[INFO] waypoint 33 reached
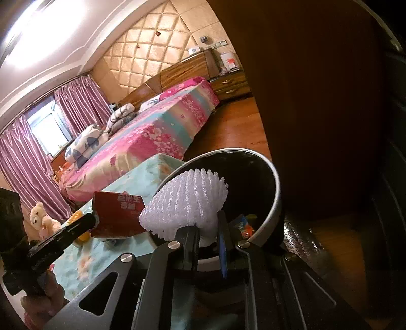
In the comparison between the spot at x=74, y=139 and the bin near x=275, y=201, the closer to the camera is the bin near x=275, y=201.
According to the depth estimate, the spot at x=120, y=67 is 2.198 metres from the camera.
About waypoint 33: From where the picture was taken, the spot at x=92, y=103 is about 2.420 metres away.
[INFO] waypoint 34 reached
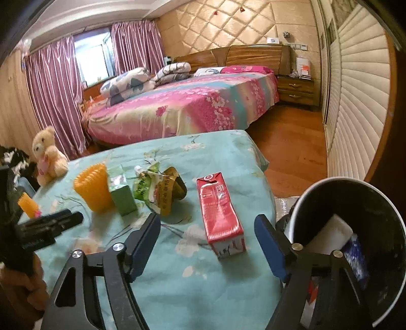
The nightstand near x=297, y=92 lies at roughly 1.603 metres from the camera.
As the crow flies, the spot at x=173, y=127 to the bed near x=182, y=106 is 0.104 metres.
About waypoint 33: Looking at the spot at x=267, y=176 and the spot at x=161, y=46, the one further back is the spot at x=161, y=46.
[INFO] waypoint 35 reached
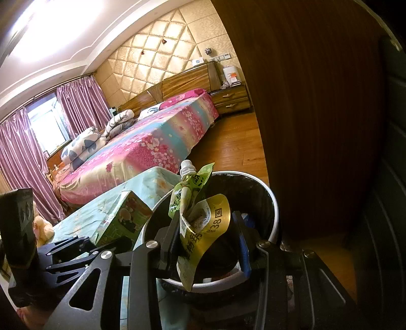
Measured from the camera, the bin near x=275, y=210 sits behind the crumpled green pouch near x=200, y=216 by 0.074 metres.
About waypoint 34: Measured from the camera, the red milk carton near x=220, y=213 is 0.142 metres away.
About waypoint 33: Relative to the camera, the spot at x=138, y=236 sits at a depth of 0.250 metres.
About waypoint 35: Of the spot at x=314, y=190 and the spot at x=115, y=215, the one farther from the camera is the spot at x=314, y=190.
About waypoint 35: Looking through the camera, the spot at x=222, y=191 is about 0.291 metres away.
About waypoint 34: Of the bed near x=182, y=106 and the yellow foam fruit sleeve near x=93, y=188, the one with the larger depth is the bed.
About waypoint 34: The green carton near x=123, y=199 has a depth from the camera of 0.207 metres.
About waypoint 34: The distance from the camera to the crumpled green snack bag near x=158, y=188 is 0.197 metres.
